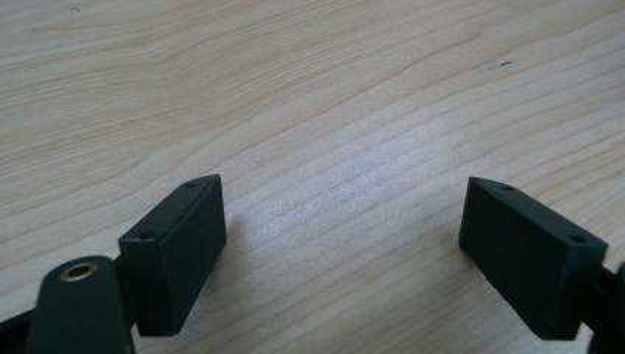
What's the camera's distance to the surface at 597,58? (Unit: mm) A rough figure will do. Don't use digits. one hundred forty-four millimetres
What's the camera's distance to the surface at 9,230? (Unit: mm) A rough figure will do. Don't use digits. one hundred four millimetres
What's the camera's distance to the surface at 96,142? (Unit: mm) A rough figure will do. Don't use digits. one hundred twenty-one millimetres
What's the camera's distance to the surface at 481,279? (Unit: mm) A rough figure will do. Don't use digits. ninety-eight millimetres
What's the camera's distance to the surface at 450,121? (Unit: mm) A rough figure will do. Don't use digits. one hundred twenty-seven millimetres
